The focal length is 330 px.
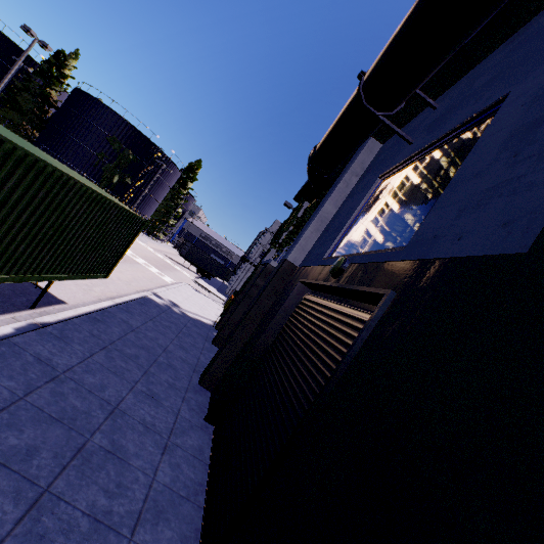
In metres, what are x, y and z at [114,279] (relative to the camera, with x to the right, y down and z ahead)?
(-8.17, 0.41, 16.71)

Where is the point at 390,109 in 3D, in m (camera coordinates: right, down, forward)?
(2.58, -3.56, 7.29)

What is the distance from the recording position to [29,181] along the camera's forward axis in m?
5.11

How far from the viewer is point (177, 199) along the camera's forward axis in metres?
63.9

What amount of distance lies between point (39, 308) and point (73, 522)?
6.66m

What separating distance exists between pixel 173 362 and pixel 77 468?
6.14 meters

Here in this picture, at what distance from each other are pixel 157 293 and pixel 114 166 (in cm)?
3344

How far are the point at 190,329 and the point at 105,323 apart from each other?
637 centimetres

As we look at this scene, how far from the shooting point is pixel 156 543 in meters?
4.36

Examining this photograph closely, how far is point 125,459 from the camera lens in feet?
17.7

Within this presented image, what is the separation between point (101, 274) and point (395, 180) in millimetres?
9018

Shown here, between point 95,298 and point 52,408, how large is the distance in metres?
7.83

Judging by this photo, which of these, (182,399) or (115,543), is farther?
(182,399)

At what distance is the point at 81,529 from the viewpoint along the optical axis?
3.88 metres

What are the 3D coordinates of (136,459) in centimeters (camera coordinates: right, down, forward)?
(-234, 323, 555)

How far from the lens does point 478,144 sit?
4.37 meters

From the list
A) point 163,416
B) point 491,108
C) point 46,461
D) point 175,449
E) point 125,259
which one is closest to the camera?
point 46,461

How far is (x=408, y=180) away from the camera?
652cm

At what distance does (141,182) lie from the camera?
4732cm

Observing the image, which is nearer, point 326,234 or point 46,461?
point 46,461

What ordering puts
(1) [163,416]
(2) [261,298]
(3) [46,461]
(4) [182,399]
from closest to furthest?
(3) [46,461], (1) [163,416], (4) [182,399], (2) [261,298]

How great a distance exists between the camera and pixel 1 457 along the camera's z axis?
4.05 meters

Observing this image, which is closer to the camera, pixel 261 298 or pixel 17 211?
pixel 17 211
